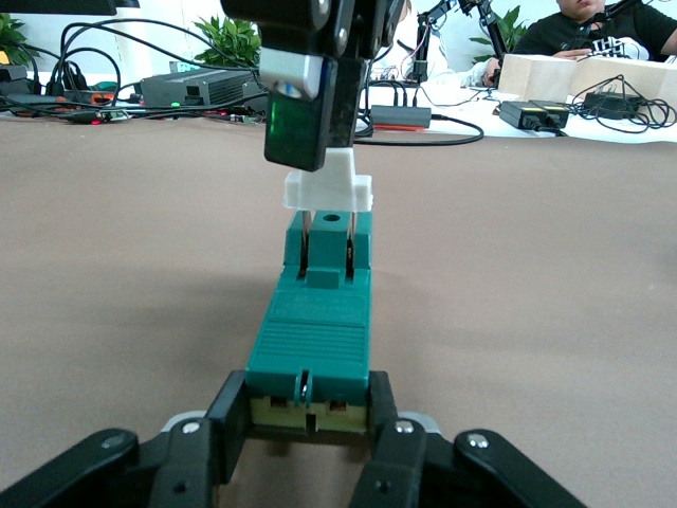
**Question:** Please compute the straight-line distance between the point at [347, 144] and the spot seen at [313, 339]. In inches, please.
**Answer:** 3.5 inches

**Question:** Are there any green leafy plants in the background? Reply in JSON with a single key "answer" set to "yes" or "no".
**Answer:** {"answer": "yes"}

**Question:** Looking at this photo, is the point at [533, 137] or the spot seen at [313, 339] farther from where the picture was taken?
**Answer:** The point at [533, 137]

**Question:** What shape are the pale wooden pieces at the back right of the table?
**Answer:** Rectangular blocks

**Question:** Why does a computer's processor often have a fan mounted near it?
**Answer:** The fan carries away the heat the processor produces so that it doesn't overheat.

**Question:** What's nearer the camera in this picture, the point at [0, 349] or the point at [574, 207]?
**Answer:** The point at [0, 349]

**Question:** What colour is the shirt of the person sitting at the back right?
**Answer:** Black

